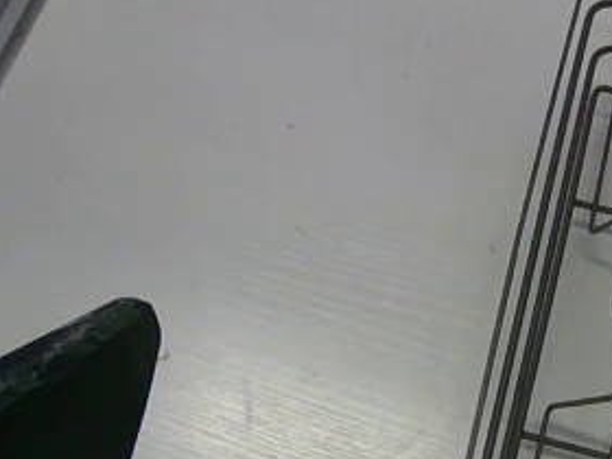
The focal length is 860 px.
Give the 3D distance separating the rack at x=593, y=136 and pixel x=328, y=440. Answer in centimetres. Round it. Return JSON. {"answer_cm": 20}
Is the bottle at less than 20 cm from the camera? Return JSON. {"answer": null}
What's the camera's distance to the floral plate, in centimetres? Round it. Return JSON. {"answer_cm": null}
